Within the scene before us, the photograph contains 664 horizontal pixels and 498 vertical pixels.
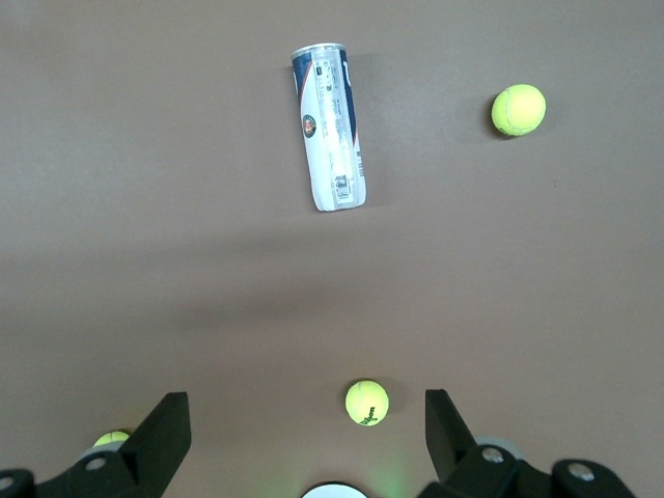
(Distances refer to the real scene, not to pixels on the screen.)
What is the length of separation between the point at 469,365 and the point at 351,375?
0.20 m

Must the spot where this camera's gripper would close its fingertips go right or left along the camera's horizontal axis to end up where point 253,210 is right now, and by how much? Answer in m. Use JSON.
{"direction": "left", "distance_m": 0.114}

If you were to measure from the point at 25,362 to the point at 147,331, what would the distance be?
0.23m

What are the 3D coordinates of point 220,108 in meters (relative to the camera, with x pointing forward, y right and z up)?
(0.589, -0.168, 0.209)

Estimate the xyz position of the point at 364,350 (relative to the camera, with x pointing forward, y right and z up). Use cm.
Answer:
(65.9, 4.9, -16.3)

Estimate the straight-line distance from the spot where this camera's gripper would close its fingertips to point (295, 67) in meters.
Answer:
0.47

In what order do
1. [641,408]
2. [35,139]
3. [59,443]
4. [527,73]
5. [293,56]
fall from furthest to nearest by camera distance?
1. [59,443]
2. [641,408]
3. [35,139]
4. [527,73]
5. [293,56]

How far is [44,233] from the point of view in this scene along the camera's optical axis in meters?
0.64

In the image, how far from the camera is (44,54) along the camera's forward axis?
1.910 ft

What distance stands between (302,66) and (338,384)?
0.49 m

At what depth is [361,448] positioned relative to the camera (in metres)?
0.70

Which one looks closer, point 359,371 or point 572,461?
point 572,461

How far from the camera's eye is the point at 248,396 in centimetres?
68.7

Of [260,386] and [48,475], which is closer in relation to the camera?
[260,386]

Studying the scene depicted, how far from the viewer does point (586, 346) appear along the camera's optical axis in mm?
638

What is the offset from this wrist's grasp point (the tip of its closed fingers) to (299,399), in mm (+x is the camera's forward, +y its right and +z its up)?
(520, -49, -195)

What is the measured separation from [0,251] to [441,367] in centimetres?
74.7

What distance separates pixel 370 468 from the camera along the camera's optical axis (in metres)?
0.71

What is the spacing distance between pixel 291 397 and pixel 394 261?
294 millimetres

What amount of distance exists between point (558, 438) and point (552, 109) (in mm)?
536

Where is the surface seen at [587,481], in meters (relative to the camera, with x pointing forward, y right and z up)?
(0.091, 0.058, -0.053)

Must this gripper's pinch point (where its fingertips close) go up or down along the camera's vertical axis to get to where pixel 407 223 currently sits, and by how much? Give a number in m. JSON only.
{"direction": "up", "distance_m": 0.101}

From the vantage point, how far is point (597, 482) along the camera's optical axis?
0.298 feet

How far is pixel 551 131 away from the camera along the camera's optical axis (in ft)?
1.88

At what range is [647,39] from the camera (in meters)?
0.54

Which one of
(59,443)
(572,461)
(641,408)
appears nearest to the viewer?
(572,461)

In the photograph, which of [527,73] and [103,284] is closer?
[527,73]
